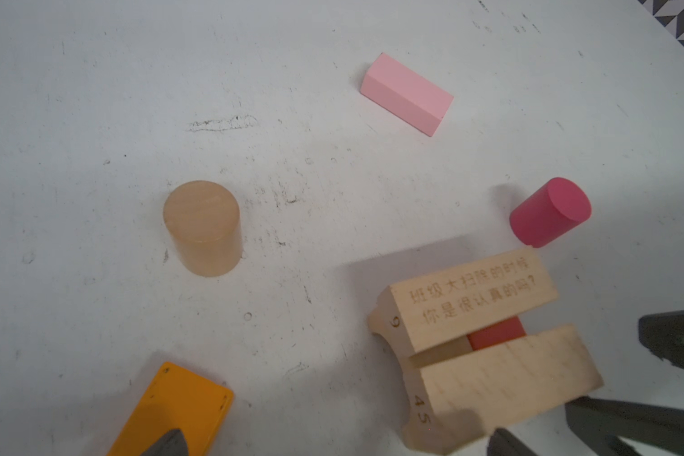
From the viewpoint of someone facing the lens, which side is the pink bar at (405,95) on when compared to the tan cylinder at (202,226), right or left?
left
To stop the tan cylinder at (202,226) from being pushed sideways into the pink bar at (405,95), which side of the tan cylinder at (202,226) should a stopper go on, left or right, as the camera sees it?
right
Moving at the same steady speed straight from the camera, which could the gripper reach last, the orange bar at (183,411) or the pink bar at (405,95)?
the pink bar
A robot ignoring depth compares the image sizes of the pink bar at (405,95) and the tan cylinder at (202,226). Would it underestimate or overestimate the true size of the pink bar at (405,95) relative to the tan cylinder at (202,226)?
underestimate
